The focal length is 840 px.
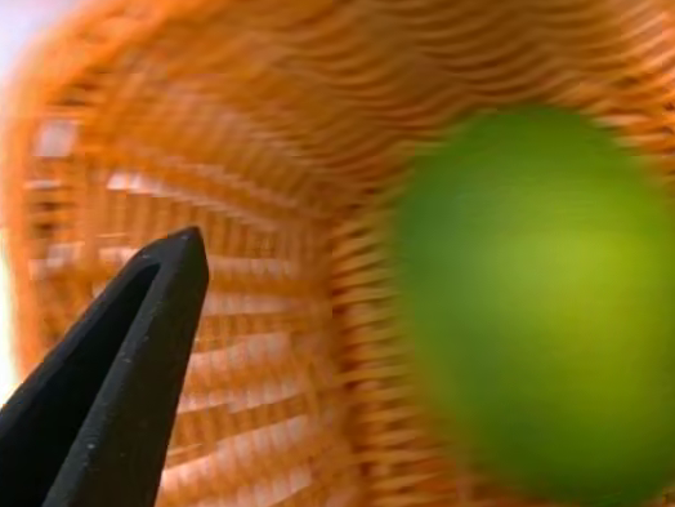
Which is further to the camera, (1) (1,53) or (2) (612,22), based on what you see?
(1) (1,53)

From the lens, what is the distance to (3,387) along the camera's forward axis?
0.314 metres

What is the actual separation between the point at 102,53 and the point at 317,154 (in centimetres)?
6.3

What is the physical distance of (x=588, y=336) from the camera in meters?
0.168

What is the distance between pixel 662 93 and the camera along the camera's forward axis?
7.65 inches

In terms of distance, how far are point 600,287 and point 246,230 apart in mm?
96

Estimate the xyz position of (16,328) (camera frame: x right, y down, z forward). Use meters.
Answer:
(-0.068, 0.016, 0.185)

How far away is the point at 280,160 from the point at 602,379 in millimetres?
102

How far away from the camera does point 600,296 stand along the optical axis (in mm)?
168

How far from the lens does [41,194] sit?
189mm

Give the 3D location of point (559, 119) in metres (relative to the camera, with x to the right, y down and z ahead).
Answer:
(0.053, -0.032, 0.195)

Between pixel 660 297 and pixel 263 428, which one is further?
pixel 263 428

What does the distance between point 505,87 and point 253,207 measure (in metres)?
0.072

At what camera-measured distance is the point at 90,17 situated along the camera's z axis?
183 millimetres

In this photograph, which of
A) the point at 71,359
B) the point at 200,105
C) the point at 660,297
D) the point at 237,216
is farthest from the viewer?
the point at 237,216

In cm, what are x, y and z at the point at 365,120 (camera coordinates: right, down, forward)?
(0.7, -3.3, 21.3)

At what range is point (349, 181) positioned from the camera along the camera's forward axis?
0.232m

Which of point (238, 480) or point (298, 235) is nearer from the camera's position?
point (238, 480)

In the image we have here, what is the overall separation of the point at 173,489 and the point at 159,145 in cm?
8.0

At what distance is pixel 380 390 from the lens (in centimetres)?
22.5

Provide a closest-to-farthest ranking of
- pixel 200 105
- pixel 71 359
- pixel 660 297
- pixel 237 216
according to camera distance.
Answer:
pixel 71 359 < pixel 660 297 < pixel 200 105 < pixel 237 216

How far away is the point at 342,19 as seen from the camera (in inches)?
7.01

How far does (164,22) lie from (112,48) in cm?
1.3
